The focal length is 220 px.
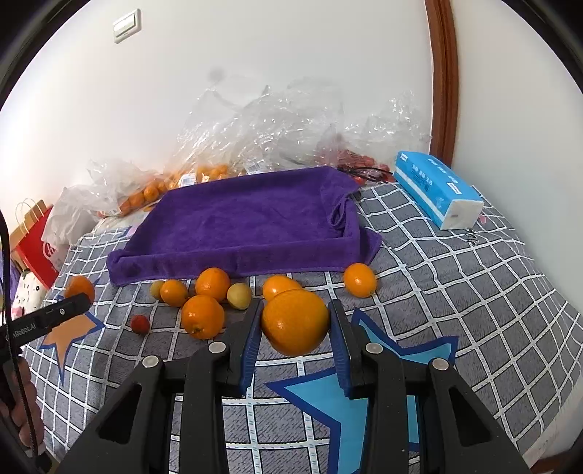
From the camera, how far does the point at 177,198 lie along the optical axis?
1.264ft

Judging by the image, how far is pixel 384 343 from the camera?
0.175m

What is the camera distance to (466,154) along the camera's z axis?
0.417 metres

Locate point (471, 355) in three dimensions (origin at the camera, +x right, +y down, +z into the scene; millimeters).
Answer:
(160, 98, 139)

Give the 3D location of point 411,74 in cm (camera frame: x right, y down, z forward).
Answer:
(29.5, -44.2, 38.6)

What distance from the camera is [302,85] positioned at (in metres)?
0.265

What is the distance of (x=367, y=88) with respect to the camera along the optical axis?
0.421 meters

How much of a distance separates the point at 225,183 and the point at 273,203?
0.109m

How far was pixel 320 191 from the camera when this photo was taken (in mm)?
362

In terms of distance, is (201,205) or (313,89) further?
(201,205)

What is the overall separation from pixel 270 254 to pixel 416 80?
1.894 feet

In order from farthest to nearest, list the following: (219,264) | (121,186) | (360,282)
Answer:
(121,186), (219,264), (360,282)

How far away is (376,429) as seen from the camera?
4.0cm

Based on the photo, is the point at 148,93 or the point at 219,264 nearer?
the point at 219,264

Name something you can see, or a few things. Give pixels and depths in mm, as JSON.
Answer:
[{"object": "strawberry", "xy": [140, 324], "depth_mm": 192}, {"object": "purple towel", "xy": [251, 222], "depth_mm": 330}, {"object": "crinkled plastic bags", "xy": [277, 123], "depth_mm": 360}]

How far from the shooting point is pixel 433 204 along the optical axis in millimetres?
276

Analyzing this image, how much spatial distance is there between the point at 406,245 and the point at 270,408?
0.235 meters

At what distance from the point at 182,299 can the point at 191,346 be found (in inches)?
2.21
